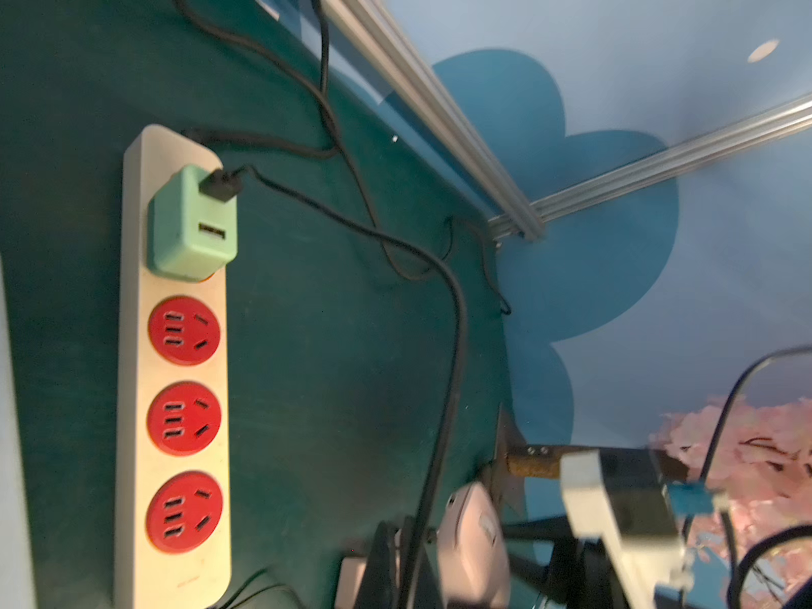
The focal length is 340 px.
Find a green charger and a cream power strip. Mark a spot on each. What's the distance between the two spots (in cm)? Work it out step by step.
Green charger: at (191, 221), depth ~ 15.2 cm
Cream power strip: at (171, 447), depth ~ 16.9 cm
Gap in the image plane ~ 10.2 cm
Depth gap = 16.9 - 15.2 = 1.7 cm
Distance = sqrt(gap in the image plane**2 + depth gap**2) = sqrt(10.2**2 + 1.7**2) = 10.3 cm
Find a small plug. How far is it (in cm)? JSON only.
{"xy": [222, 184], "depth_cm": 15.5}
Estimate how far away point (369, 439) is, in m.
0.33
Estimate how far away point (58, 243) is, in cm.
17.1
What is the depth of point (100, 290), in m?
0.18
